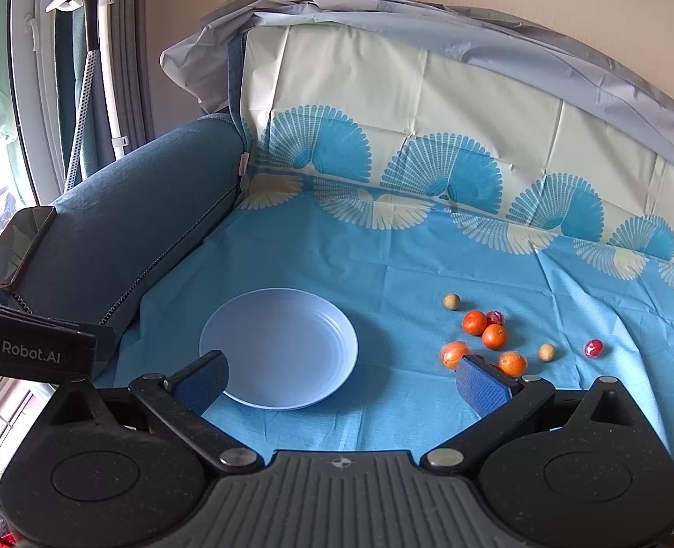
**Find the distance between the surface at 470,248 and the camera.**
Depth: 654 mm.

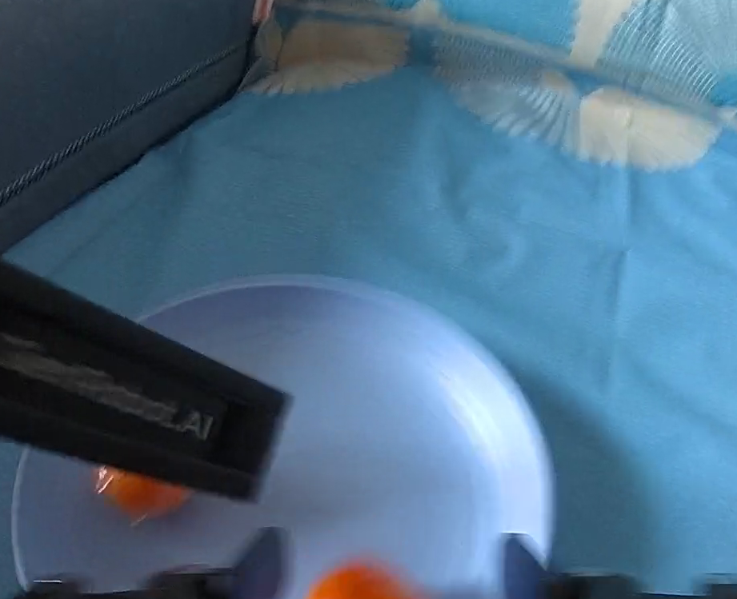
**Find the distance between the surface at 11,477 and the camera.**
Depth: 210 mm.

